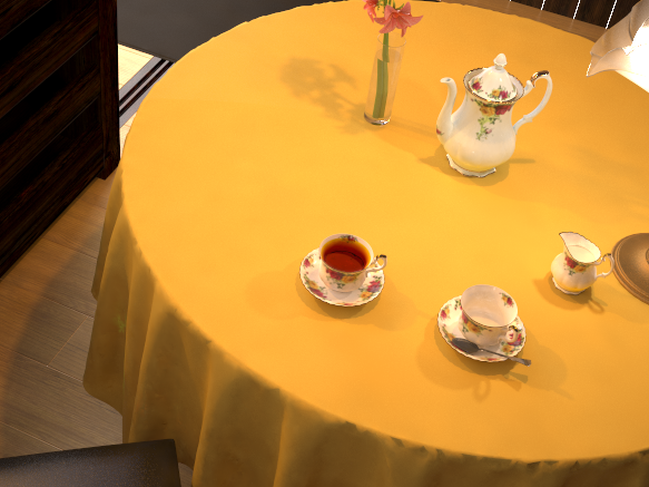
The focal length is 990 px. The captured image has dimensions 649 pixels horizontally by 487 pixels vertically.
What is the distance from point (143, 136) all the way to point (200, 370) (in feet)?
1.70

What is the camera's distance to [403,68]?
85.4 inches

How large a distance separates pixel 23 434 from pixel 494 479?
1159 mm

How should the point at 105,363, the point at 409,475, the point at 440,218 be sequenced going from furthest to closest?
the point at 105,363, the point at 440,218, the point at 409,475

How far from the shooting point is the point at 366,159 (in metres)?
1.92

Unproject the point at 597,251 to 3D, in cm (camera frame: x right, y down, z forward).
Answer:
(46, 1, 170)

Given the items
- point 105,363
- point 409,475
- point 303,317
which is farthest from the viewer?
point 105,363

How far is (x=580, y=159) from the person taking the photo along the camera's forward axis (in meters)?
2.00

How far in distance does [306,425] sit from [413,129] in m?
0.75

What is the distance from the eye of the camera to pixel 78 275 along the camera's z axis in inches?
100

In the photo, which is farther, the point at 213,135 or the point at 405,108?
the point at 405,108

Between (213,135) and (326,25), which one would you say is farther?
(326,25)

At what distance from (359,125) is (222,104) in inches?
11.1

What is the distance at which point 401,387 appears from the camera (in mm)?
1532

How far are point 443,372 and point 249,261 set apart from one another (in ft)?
1.24

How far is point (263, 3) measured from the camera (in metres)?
3.63

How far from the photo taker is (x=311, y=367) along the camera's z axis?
5.05ft

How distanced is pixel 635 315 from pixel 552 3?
2.37 meters

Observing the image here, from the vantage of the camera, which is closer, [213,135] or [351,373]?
[351,373]

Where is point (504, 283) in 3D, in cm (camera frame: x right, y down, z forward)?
(31, 7, 172)

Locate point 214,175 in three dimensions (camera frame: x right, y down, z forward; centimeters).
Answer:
(-21, -13, 184)

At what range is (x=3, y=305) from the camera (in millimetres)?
2445

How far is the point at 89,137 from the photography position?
2.64m
